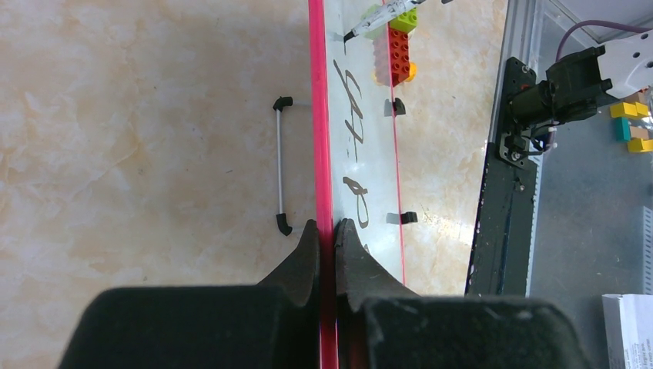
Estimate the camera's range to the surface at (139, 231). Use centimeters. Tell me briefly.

From where the picture was taken, the surface at (139, 231) is about 31.1 cm away.

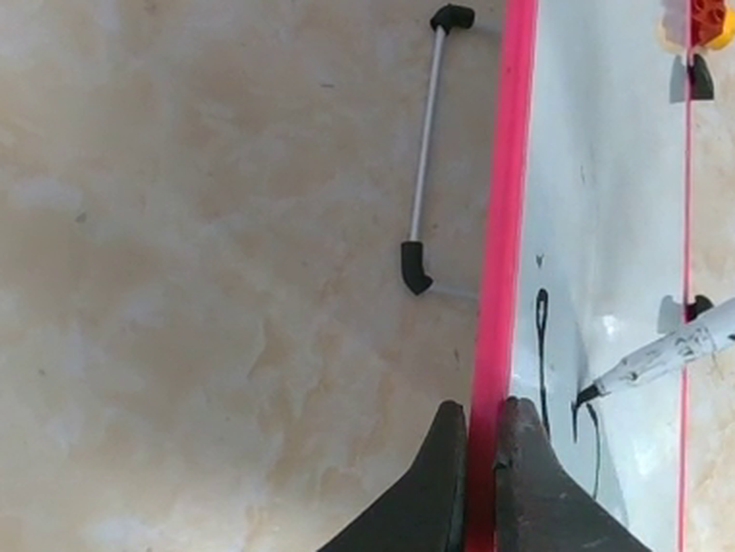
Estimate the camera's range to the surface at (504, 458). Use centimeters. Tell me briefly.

From where the picture was taken, the surface at (504, 458) is about 11.3 cm away.

